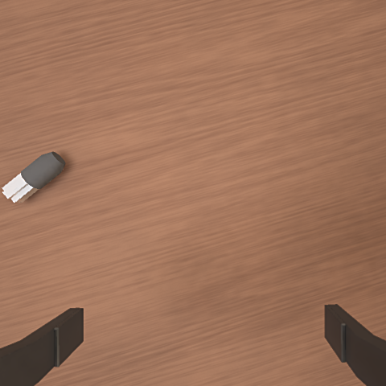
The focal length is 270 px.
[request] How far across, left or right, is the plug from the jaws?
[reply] 4.2 inches to the left, approximately.
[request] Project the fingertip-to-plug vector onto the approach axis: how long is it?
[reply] Still 1.9 inches.
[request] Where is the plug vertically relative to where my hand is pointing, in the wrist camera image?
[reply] 2.6 inches up in the tool frame.
